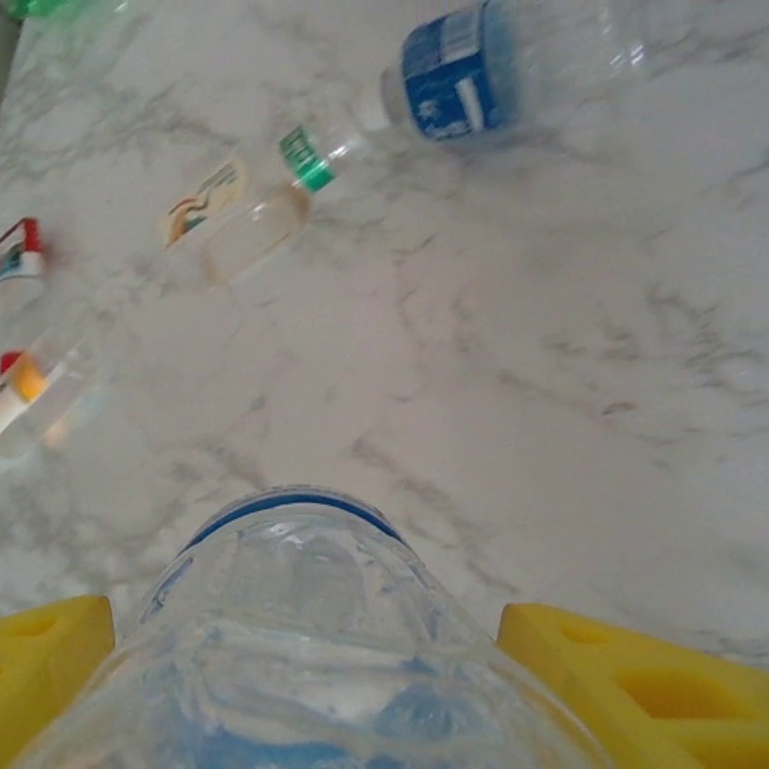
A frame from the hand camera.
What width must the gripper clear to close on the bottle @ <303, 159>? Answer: 70 millimeters.
